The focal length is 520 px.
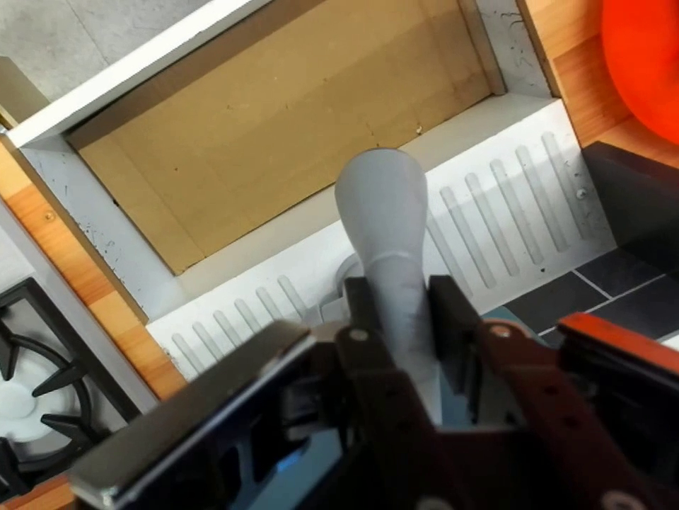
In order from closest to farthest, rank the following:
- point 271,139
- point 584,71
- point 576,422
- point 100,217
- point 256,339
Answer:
point 576,422 < point 256,339 < point 584,71 < point 100,217 < point 271,139

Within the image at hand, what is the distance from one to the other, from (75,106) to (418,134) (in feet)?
0.868

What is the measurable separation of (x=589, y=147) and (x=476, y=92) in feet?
0.388

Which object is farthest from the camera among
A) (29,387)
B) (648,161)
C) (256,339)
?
(29,387)

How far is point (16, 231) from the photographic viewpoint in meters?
0.337

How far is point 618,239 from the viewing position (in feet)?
1.211

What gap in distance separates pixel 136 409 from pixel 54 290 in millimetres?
105

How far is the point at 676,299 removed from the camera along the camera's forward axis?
30.8cm

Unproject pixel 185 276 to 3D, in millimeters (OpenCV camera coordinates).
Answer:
(-136, 19, 452)

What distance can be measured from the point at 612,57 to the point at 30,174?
0.372m

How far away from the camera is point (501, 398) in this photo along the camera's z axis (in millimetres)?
108

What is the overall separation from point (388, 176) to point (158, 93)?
0.289 metres

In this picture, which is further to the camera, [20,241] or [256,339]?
[20,241]

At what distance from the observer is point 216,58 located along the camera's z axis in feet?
1.329

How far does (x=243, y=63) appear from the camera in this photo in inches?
16.05

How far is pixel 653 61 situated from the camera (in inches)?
12.52

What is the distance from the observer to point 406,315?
158mm

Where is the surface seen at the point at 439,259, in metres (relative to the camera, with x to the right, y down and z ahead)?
(0.071, 0.003, 0.375)

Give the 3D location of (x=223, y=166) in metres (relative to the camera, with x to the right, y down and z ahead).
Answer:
(-0.099, -0.075, 0.436)

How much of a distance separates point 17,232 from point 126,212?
0.111 meters

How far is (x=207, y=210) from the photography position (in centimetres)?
45.0

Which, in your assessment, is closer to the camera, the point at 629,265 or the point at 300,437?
the point at 300,437

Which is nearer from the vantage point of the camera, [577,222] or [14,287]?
[14,287]
